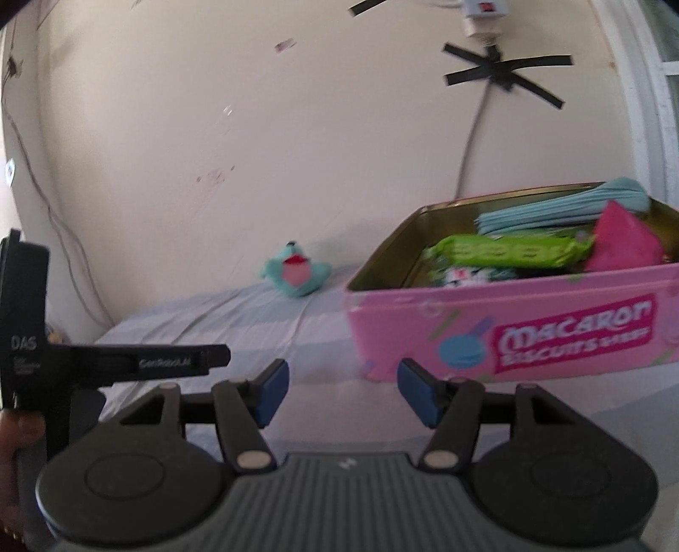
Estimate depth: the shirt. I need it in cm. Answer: I don't see any shirt in this image.
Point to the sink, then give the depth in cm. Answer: No sink in view, so I can't say.
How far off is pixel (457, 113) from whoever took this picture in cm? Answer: 40 cm from the camera.
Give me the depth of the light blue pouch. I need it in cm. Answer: Somewhere near 24 cm.
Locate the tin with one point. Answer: (424, 333)
